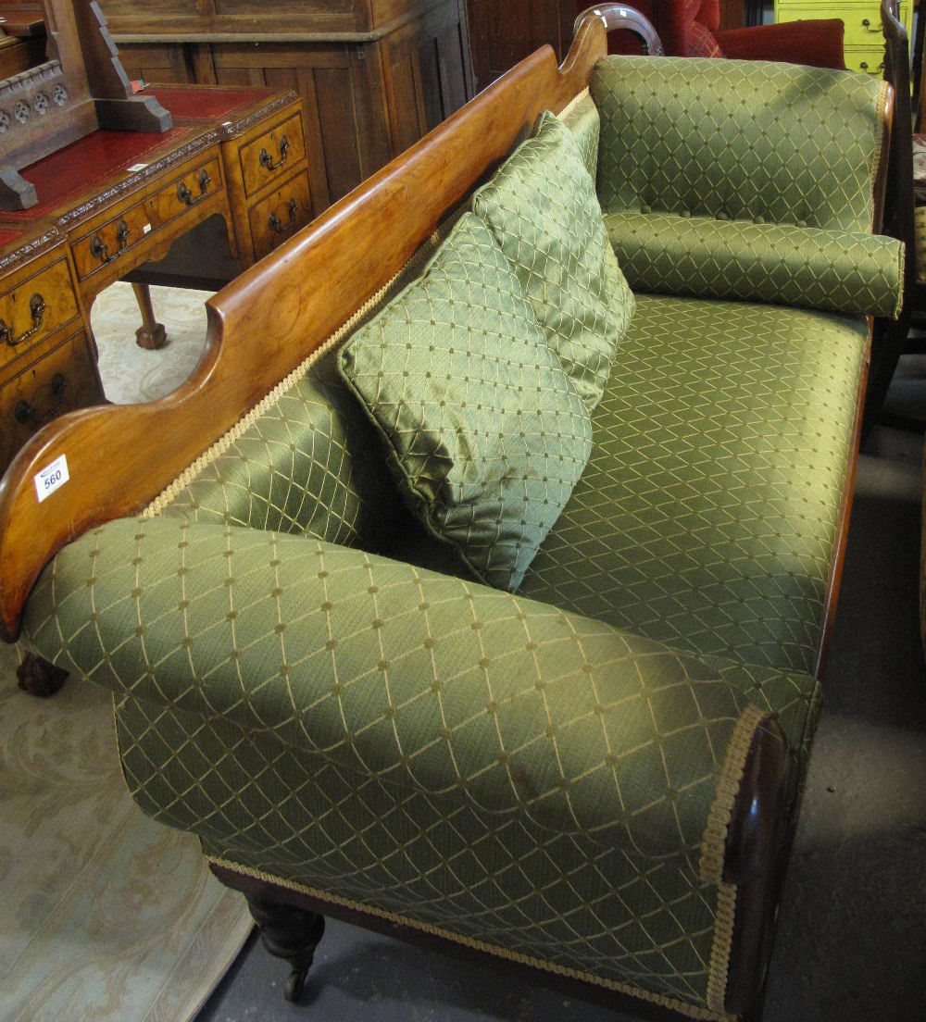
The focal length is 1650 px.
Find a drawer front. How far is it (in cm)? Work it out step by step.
Location: (149, 219)
Edges: (78, 267), (220, 173)
Apparent span = √((220 − 78)² + (267 − 173)²) = 170 px
True span ≈ 31.4 cm
Depth = focal length × true span ÷ apparent span = 1650 × 31.4 ÷ 170 = 304.8 cm
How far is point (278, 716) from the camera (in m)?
1.676
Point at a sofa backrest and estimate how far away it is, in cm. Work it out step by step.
Location: (321, 440)
Edges: (244, 526), (594, 108)
Apparent span = √((594 − 244)² + (526 − 108)²) = 545 px
True span ≈ 69.1 cm
Depth = focal length × true span ÷ apparent span = 1650 × 69.1 ÷ 545 = 209.2 cm
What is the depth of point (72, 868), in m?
2.490
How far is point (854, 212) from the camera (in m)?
3.032
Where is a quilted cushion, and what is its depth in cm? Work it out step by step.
Location: (473, 405)
Edges: (436, 253), (516, 583)
Apparent span = √((516 − 436)² + (583 − 253)²) = 340 px
True span ≈ 45.8 cm
Depth = focal length × true span ÷ apparent span = 1650 × 45.8 ÷ 340 = 222.3 cm
